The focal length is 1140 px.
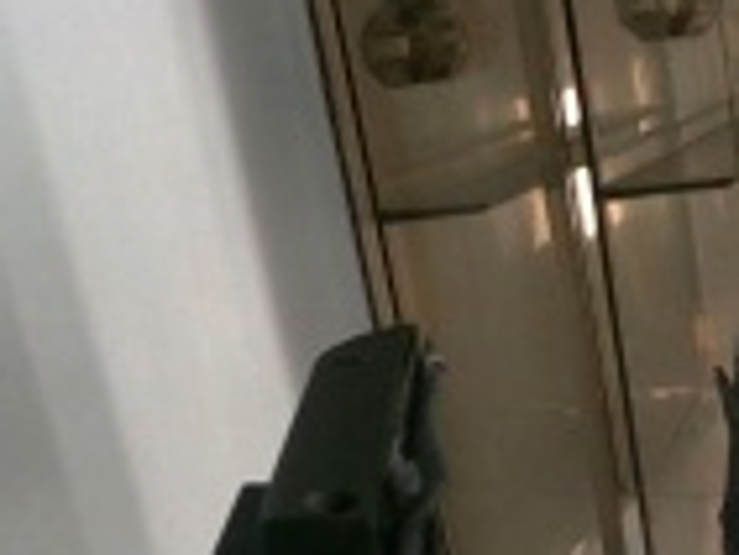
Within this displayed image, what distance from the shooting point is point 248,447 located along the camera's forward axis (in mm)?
149

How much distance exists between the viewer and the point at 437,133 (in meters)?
0.156

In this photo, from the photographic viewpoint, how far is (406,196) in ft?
0.531

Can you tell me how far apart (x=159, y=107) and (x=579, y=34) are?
2.03 inches

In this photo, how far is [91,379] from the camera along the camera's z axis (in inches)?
5.09

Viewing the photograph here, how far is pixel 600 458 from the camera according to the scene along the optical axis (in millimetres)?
157

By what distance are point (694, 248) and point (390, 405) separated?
6.5 centimetres

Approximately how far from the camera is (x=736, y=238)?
137 millimetres

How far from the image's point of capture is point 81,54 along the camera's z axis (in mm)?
131

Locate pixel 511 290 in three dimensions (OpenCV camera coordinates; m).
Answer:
(0.020, 0.002, 0.157)

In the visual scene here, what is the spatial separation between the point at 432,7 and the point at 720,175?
0.140 ft

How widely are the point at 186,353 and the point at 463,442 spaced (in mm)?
48

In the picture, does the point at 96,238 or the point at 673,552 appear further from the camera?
the point at 673,552

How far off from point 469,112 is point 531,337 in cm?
3.2

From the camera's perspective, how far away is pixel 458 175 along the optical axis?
0.513 ft

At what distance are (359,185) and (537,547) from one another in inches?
2.33

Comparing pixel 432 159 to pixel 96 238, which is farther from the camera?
pixel 432 159

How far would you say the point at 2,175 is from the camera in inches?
4.81

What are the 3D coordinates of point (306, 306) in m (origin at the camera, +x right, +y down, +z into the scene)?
(-0.008, 0.004, 0.159)

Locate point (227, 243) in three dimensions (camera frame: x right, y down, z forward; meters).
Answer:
(-0.017, -0.004, 0.148)
